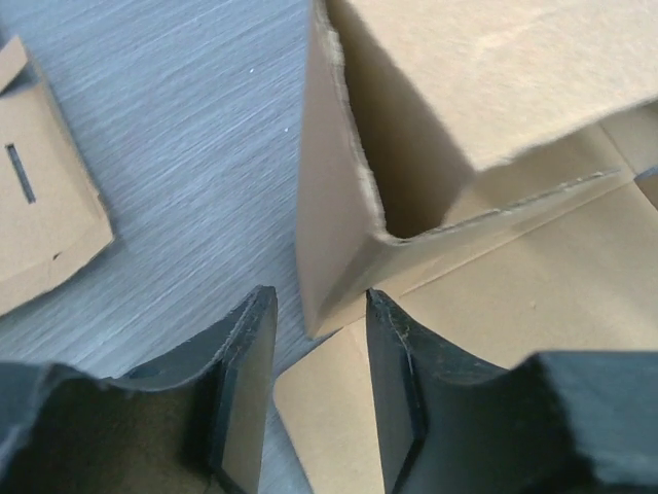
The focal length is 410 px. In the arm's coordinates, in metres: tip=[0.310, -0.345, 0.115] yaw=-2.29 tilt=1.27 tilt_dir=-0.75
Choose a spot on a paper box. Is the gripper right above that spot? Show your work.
Paper box: pixel (53, 218)
Where the gripper would land: (310, 331)
Error right in the image ~ -0.153 m
Error up in the image ~ 0.068 m
Image right, in the arm's axes = (cos(yaw), sin(yaw)) = (cos(-2.29), sin(-2.29)) = (-0.659, -0.752)
Image up, in the arm's axes = (-sin(yaw), cos(yaw)) = (0.752, -0.659)
Move = error right * image right + error up * image up = -0.153 * (-0.659, -0.752) + 0.068 * (0.752, -0.659) = (0.152, 0.070) m
Target = tip + move = (0.310, -0.345) + (0.152, 0.070) = (0.462, -0.275) m
Distance to move = sqrt(0.152**2 + 0.070**2) = 0.167 m
Lined up (within 0.02 m)? 0.167 >= 0.02, so no
